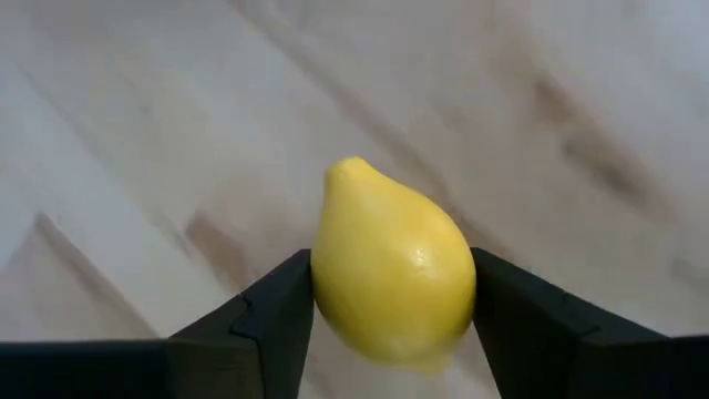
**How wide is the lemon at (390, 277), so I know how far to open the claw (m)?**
That'd be about 0.04 m.

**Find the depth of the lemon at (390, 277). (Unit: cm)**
Roughly 8 cm.

